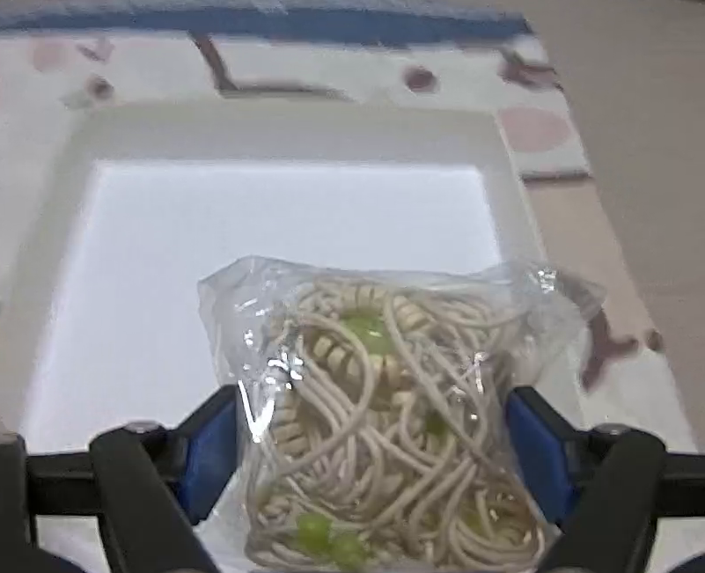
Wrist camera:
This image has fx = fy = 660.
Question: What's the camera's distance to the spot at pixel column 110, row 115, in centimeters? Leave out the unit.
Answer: 39.7

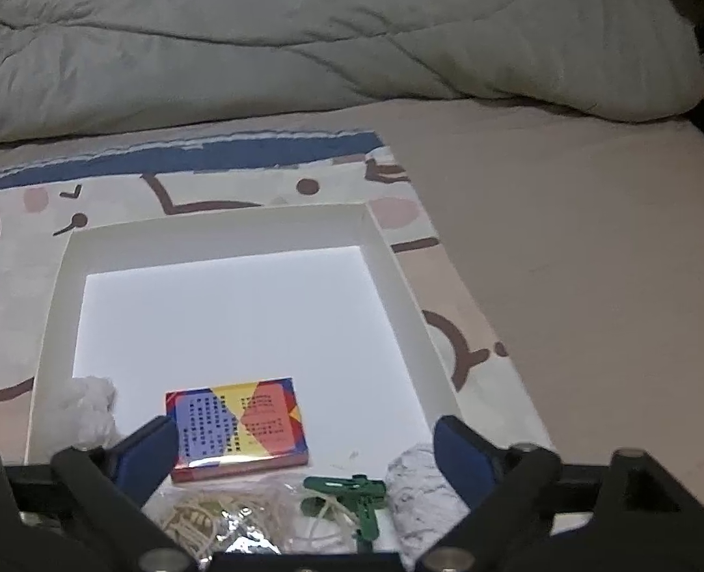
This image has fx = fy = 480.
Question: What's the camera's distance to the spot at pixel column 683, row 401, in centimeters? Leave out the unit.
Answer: 38.8

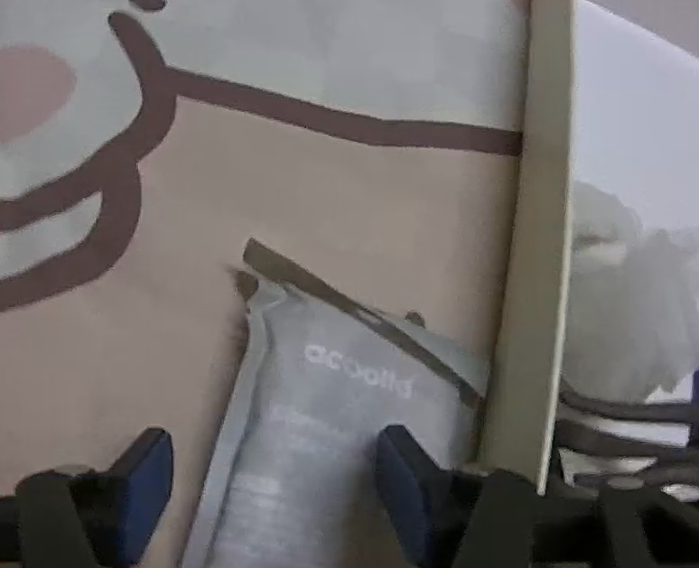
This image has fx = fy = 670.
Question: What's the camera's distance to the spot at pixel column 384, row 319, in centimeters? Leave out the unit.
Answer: 18.4

